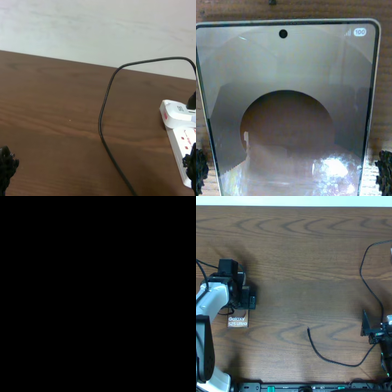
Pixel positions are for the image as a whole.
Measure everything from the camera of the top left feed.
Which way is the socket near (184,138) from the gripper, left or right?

Right

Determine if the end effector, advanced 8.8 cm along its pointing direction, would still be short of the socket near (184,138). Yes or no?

Yes

